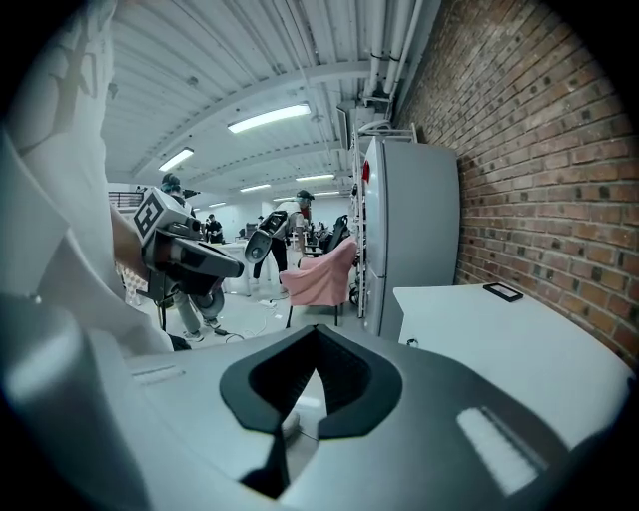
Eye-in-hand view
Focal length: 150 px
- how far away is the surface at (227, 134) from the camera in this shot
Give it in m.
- About 2.20 meters
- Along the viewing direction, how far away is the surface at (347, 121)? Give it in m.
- About 2.11 meters
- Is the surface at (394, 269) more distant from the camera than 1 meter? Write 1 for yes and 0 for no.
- 0
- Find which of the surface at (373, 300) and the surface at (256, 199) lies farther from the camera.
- The surface at (256, 199)
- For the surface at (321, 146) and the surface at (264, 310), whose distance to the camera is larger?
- The surface at (321, 146)
